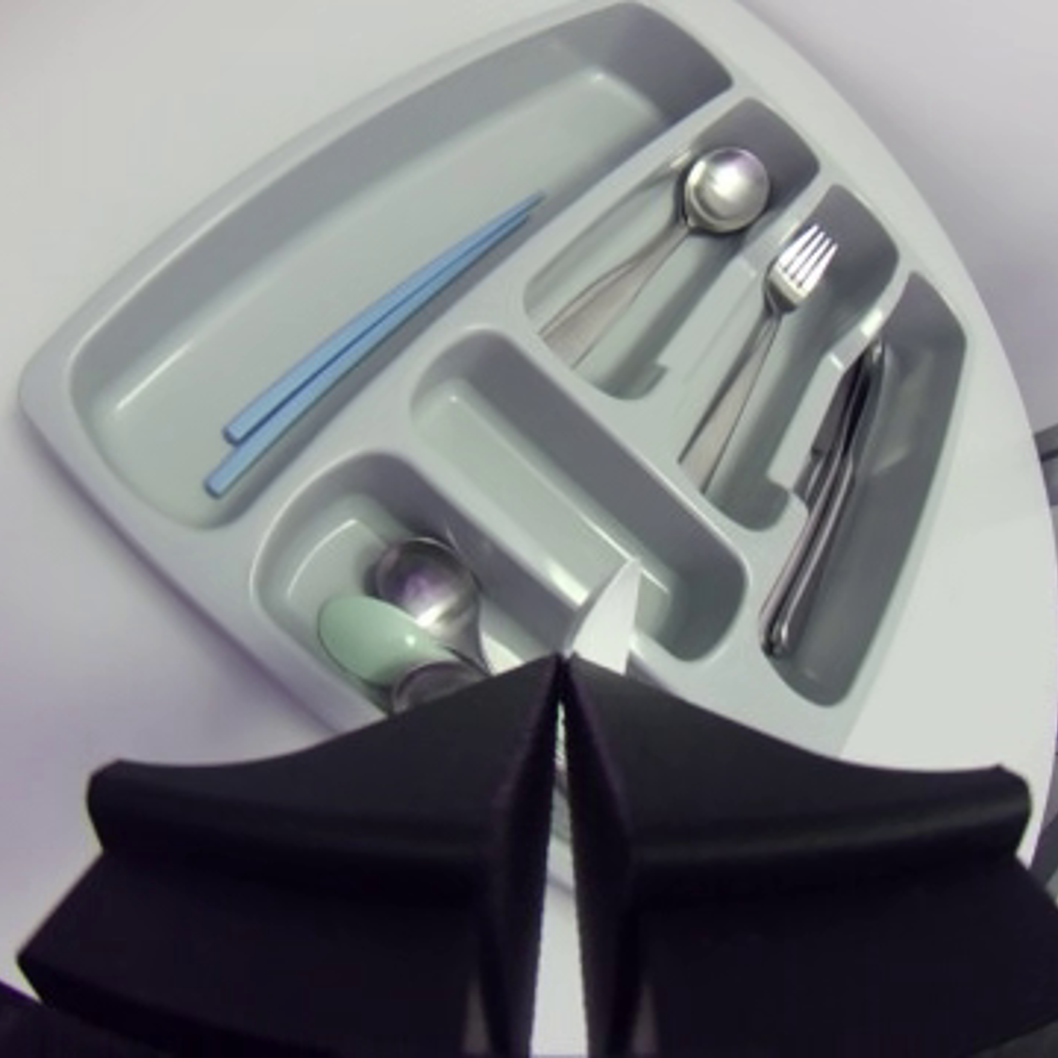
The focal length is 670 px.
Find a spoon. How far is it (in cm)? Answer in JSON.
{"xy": [424, 577], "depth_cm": 19.9}
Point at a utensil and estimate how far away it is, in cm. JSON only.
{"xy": [724, 180], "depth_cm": 31.8}
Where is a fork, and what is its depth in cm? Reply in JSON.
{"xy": [783, 280], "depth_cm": 33.0}
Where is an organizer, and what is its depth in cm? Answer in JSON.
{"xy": [495, 451], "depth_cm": 22.6}
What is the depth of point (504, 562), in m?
0.193
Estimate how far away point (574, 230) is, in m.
0.221
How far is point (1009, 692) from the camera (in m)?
0.357
